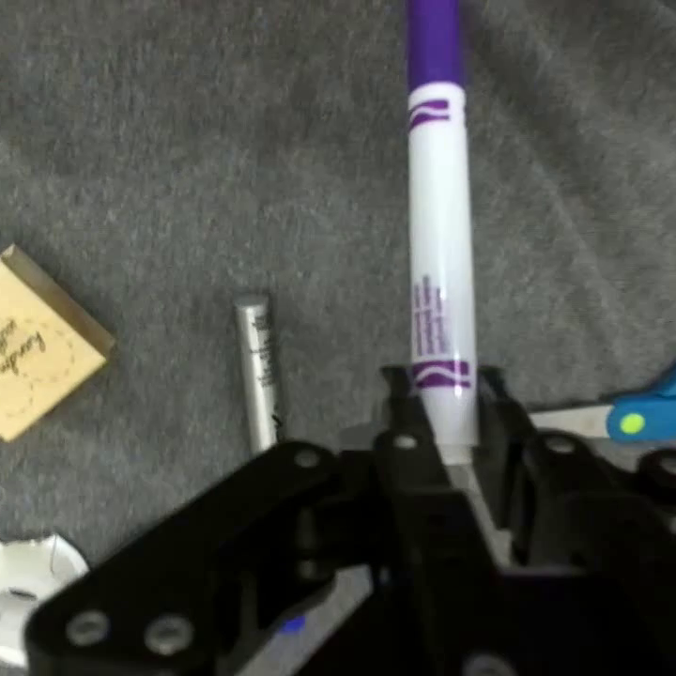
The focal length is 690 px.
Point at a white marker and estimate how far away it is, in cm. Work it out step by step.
Position in the image: (441, 217)
Edge pixels: (409, 234), (470, 233)
Apparent size = √((470 − 409)² + (234 − 233)²) = 61 px
Physical size ≈ 1.5 cm
Distance = focal length × physical size / apparent size = 690 × 1.5 / 61 = 17.0 cm
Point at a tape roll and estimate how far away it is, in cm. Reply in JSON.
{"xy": [14, 591], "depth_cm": 29.7}
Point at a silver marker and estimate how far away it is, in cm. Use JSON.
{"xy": [257, 372], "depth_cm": 27.4}
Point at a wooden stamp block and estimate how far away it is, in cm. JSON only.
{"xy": [4, 347], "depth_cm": 24.5}
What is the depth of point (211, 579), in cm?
9.1
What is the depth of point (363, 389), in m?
0.29
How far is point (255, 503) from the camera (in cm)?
10.7
